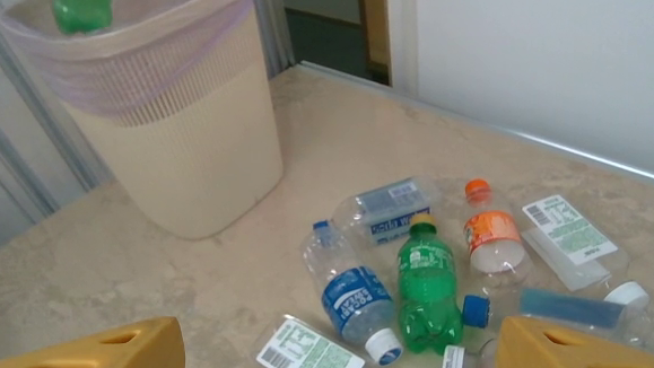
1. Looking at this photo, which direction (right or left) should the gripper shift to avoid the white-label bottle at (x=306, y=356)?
right
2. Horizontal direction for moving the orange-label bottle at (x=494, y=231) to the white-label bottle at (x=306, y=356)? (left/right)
left
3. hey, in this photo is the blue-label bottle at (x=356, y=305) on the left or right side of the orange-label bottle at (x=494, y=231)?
left
